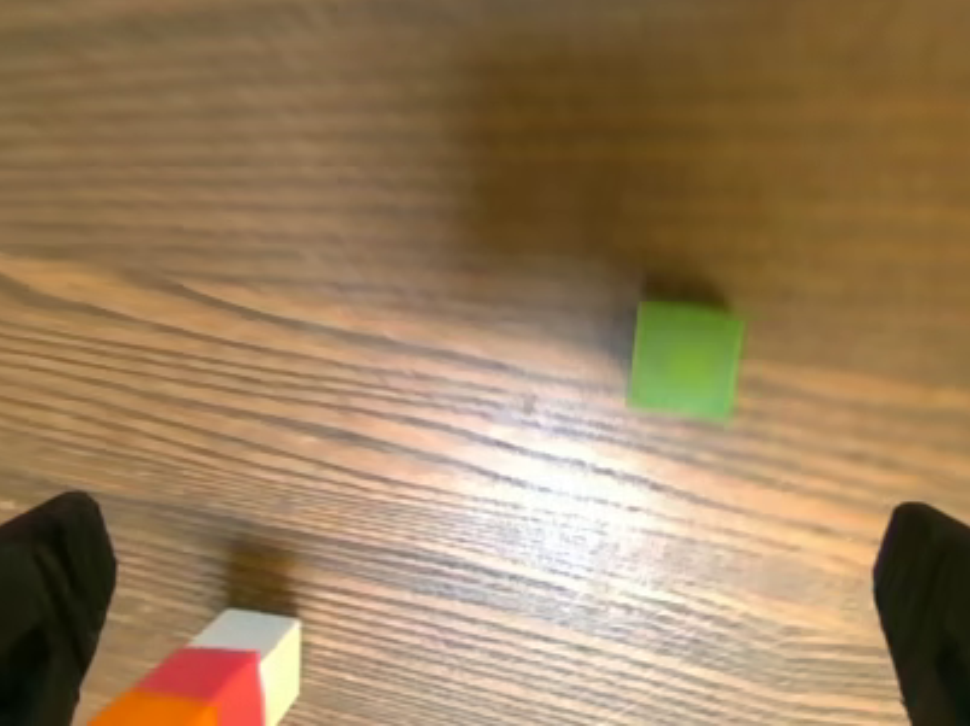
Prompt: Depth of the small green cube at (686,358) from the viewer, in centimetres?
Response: 19.5

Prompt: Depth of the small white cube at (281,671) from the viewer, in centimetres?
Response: 23.4

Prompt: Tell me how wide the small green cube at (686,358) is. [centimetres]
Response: 2.6

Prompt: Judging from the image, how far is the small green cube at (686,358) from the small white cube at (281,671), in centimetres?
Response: 15.2

